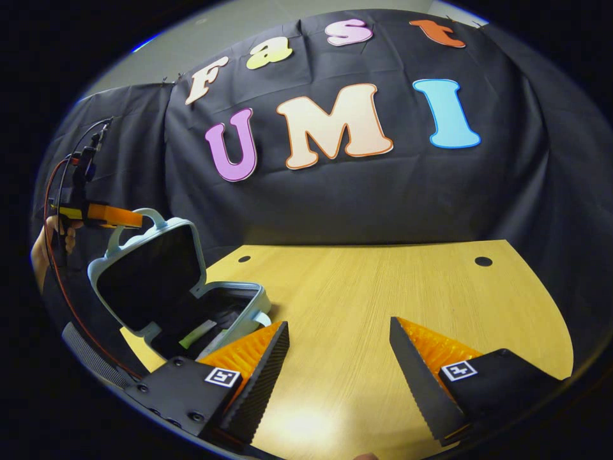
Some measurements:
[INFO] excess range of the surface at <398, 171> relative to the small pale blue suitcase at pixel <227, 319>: 10.5 cm.
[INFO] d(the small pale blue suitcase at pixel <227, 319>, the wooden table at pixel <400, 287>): 45.9 cm.
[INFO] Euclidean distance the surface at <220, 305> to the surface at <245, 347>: 50.7 cm.
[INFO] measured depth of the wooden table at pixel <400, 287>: 45.0 cm.
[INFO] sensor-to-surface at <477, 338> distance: 22.2 cm.
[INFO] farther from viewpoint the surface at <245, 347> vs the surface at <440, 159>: The surface at <440, 159>.
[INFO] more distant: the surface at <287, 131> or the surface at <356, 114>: The surface at <287, 131>.
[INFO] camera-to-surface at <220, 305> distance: 53.2 cm.
